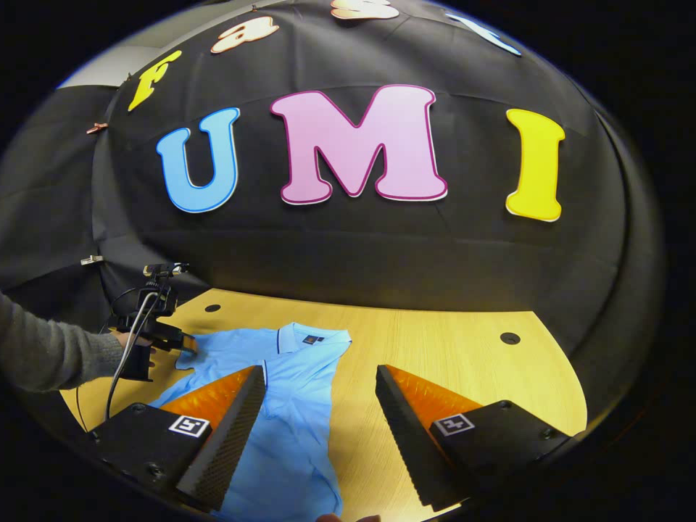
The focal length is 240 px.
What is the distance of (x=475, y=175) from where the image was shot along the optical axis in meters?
0.421

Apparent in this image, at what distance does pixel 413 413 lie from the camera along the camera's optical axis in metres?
0.087

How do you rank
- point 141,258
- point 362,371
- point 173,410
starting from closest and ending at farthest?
point 173,410
point 362,371
point 141,258

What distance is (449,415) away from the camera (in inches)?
3.17

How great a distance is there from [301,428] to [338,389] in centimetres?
11.1

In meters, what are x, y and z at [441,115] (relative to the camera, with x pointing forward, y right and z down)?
(0.377, 0.212, -0.349)

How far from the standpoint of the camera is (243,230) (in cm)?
59.7

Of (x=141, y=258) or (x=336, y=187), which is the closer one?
(x=336, y=187)

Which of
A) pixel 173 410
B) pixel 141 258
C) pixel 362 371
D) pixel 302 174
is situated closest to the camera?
pixel 173 410

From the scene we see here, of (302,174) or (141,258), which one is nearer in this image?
(302,174)

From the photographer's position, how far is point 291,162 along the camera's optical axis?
1.607 feet

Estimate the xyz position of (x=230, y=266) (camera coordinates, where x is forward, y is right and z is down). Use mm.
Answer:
(672, -372, 18)

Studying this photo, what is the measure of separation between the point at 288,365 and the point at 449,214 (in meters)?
0.490

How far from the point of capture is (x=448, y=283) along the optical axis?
1.842ft

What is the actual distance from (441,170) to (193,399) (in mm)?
545

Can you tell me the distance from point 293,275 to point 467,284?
479mm

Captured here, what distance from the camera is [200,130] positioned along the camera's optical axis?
18.38 inches

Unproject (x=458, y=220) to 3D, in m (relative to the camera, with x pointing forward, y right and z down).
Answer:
(0.477, 0.251, -0.104)

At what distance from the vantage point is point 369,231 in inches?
21.16

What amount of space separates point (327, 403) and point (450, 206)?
0.494 m

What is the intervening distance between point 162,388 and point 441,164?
0.779 metres

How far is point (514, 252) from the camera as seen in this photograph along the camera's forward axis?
474mm

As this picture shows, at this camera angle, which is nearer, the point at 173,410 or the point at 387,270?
the point at 173,410
